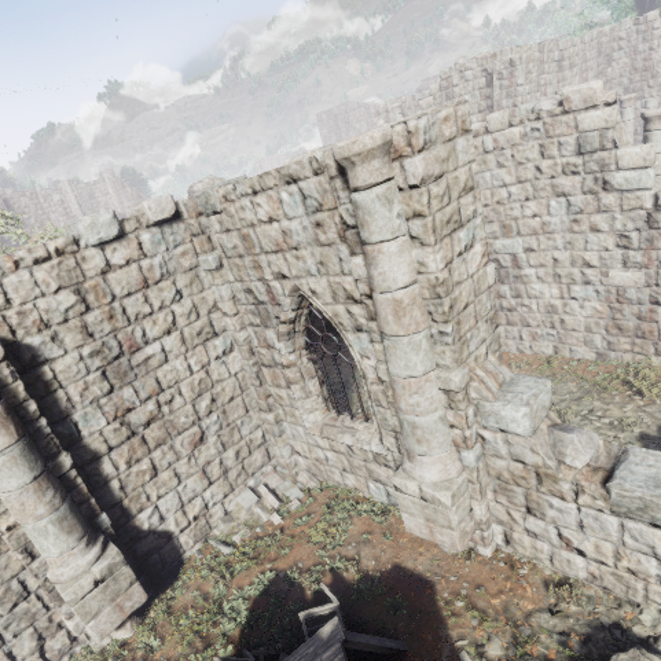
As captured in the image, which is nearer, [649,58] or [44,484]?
[44,484]

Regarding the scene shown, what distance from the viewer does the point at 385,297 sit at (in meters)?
5.64

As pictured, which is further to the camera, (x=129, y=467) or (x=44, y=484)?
(x=129, y=467)

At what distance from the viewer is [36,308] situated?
6539mm

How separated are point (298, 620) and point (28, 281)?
6.82 metres

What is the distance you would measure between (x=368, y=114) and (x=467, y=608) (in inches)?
2215

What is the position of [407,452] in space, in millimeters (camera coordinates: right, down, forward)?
(1217, 1983, 7038)

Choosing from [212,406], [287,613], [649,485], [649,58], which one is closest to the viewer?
[649,485]

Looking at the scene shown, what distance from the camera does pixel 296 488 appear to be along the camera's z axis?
31.9 feet

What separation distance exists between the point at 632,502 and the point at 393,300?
145 inches

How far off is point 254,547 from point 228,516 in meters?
1.14

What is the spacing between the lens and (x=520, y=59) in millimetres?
18600

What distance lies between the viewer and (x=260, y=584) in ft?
24.8

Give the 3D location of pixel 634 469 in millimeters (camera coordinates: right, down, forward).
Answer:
(3688, 1714, 5516)

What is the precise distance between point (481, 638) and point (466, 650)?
279 mm

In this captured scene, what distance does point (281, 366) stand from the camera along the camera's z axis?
8.86m

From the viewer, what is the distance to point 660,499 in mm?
5069

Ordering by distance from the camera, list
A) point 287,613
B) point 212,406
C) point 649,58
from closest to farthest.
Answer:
1. point 287,613
2. point 212,406
3. point 649,58

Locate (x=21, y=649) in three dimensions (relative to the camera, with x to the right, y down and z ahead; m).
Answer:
(-5.08, 5.23, 6.52)

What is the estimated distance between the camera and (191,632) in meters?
6.95

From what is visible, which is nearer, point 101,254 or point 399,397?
point 399,397

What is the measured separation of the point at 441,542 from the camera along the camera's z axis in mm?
6847

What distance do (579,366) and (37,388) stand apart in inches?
468
